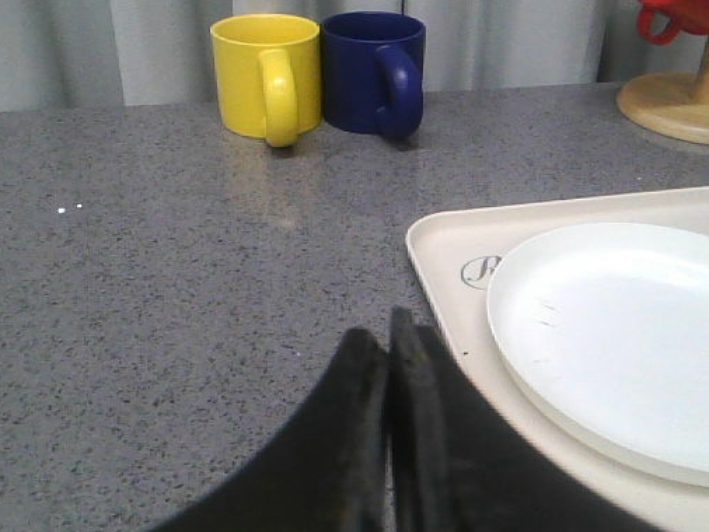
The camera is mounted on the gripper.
Distance of the surface at <88, 95> from the lens in cm? Digits only. 64.7
Does the surface at <224, 256> fall at a range of less than 20 centimetres from the camera? Reply YES or NO. NO
Which has the lower depth value, the surface at <28, 44> or the surface at <196, 359>? surface at <196, 359>
Okay, the surface at <308, 160> versus the surface at <648, 406>: which one's closer to the camera? surface at <648, 406>
how far apart the surface at <648, 406> and the surface at <196, 359>
(in cm) Digits only. 22.0
Checking: how far is the surface at <7, 252> from my camera right now in cm? Digits only. 43.6
